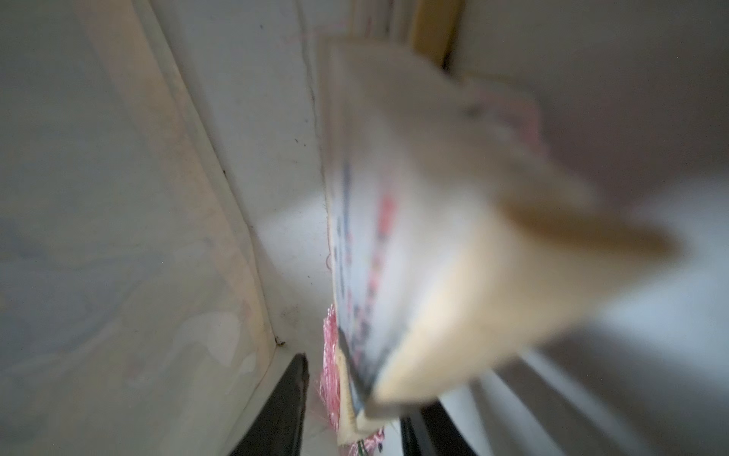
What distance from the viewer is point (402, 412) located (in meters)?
0.08

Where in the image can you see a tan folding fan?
(394, 236)

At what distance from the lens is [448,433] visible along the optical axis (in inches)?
2.40

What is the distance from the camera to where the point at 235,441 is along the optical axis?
274mm

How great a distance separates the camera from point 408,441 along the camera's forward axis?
79 mm

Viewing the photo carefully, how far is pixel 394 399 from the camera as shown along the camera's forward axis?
8.8cm

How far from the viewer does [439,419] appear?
0.06m

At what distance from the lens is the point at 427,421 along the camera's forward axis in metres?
0.06
